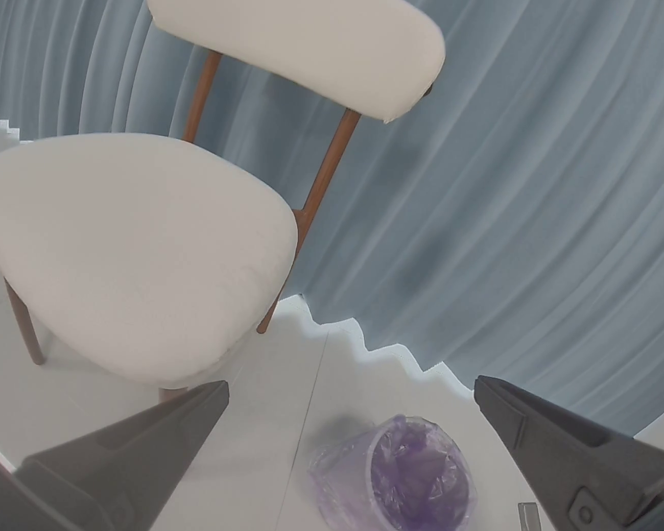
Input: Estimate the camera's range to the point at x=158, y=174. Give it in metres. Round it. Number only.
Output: 0.30
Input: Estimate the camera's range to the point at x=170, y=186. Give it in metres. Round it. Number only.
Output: 0.29
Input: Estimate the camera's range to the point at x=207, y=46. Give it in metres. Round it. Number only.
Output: 0.34
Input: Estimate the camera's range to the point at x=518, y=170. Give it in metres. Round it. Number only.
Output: 0.47
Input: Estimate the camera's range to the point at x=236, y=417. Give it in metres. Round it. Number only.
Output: 0.52
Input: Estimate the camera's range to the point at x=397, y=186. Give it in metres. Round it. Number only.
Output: 0.56
